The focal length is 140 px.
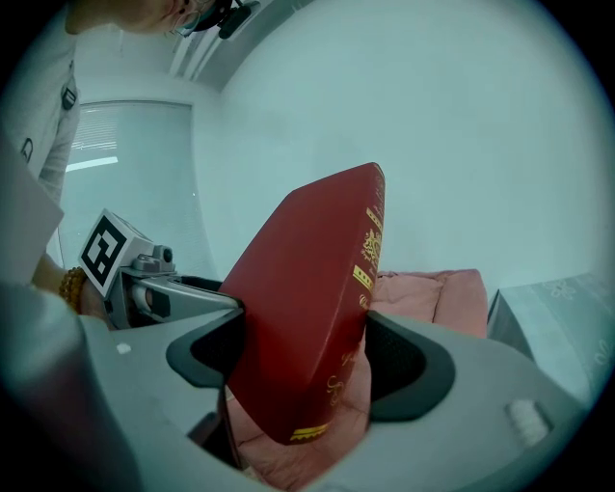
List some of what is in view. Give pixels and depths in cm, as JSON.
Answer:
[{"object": "seat", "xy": [433, 292], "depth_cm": 36.9}, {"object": "book", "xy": [307, 280], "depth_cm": 9.1}]

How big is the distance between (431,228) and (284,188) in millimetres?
748

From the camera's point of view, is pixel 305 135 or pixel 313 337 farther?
pixel 305 135

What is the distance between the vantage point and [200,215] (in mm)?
1012

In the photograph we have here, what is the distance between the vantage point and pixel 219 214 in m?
1.132

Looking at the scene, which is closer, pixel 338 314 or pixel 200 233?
pixel 338 314

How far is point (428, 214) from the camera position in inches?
17.50

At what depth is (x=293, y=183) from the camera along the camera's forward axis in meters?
0.772

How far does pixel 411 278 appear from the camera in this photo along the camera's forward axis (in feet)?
1.429

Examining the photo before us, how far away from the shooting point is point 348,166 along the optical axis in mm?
577

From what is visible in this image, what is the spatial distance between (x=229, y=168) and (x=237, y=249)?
737 millimetres

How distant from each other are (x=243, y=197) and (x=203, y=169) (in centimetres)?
46.8

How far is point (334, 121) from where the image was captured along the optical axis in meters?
0.543

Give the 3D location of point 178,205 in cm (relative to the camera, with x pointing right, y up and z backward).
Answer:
(-98.9, 31.1, -88.1)

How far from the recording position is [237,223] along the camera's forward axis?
3.907ft

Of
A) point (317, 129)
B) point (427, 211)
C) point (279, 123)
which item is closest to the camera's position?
point (427, 211)

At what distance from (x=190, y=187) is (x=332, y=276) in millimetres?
1366

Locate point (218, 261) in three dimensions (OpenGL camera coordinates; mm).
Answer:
(-759, -139, -1129)
